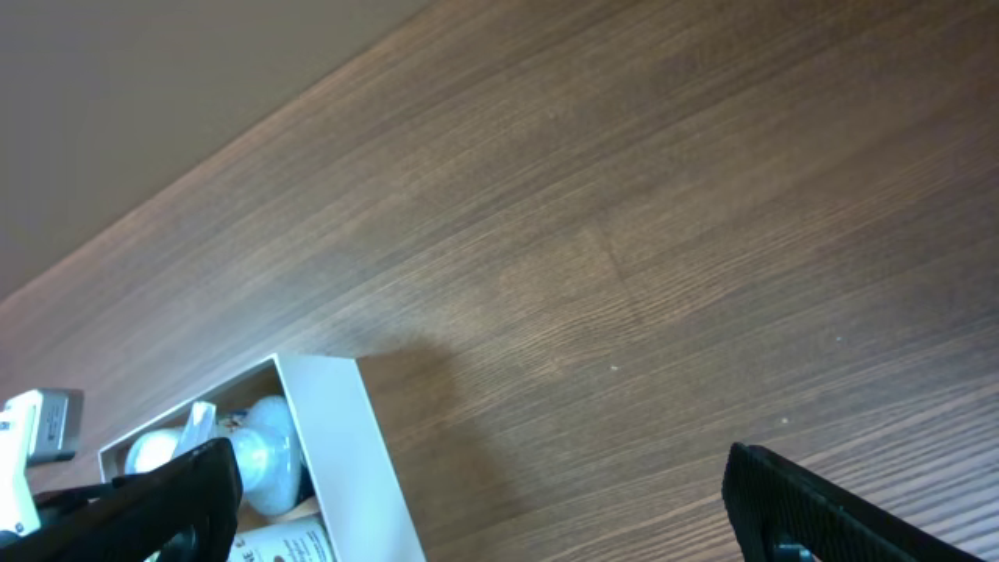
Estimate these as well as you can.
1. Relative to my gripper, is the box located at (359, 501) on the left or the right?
Left, no doubt.
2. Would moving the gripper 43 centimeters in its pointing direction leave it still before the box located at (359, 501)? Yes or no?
no
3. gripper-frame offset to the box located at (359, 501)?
The gripper should go 9.9 centimeters to the left, 22.7 centimeters down and 19.3 centimeters forward.
